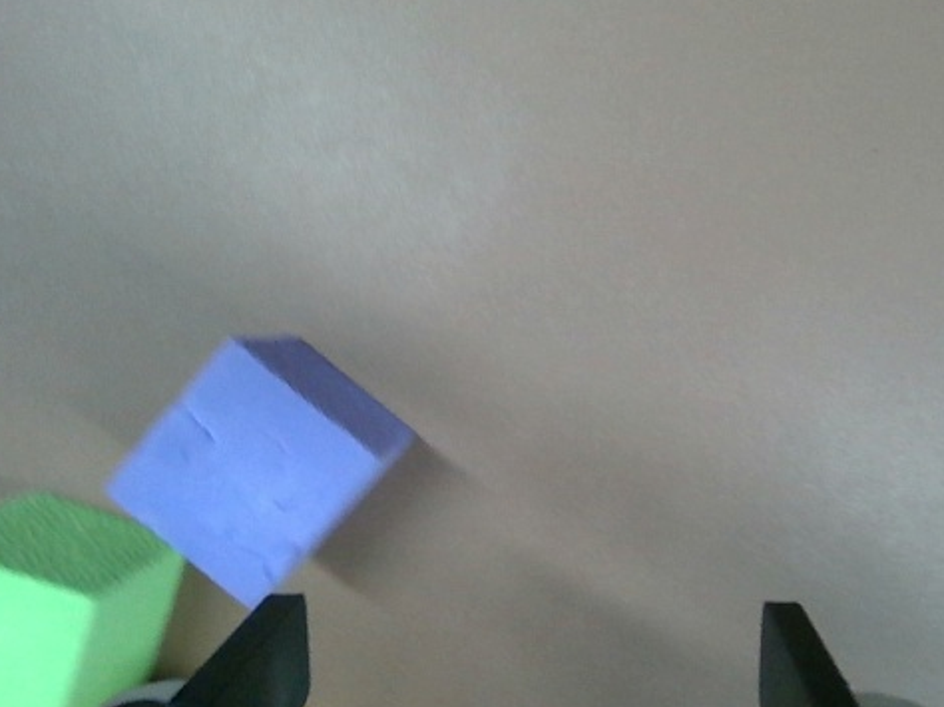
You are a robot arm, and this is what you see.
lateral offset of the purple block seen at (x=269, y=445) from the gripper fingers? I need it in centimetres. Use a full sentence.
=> The off-center distance of the purple block seen at (x=269, y=445) from the gripper centerline is 8.6 centimeters left.
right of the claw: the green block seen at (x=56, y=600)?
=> no
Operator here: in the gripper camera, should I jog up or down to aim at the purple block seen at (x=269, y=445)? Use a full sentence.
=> In the camera picture, the jaws need to travel toward the purple block seen at (x=269, y=445) by going up.
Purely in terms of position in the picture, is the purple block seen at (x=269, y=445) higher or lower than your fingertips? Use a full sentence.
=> In the picture, the purple block seen at (x=269, y=445) appears higher than the fingertips.
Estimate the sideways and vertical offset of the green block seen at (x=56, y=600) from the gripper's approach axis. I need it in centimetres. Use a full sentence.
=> To center the green block seen at (x=56, y=600) on the tool axis, the gripper moves 15.2 centimeters left and 2.1 centimeters down.
